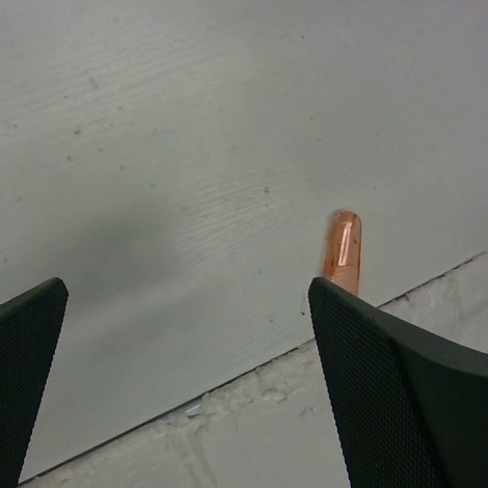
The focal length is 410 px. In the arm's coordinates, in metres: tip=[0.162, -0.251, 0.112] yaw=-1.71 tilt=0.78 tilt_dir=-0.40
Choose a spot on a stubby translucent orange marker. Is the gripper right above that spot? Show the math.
Stubby translucent orange marker: pixel (342, 248)
Where the gripper would land: (146, 266)
Gap right in the image ~ 0.133 m
Gap up in the image ~ 0.009 m
Image right, in the arm's axes = (cos(yaw), sin(yaw)) = (cos(-1.71), sin(-1.71)) = (-0.139, -0.990)
Image up, in the arm's axes = (-sin(yaw), cos(yaw)) = (0.990, -0.139)
Move = gap right * image right + gap up * image up = 0.133 * (-0.139, -0.990) + 0.009 * (0.990, -0.139) = (-0.010, -0.133) m
Target = tip + move = (0.162, -0.251) + (-0.010, -0.133) = (0.152, -0.384) m
Distance to move = sqrt((-0.010)**2 + (-0.133)**2) = 0.133 m
Lined up (within 0.02 m)? 0.133 >= 0.02, so no
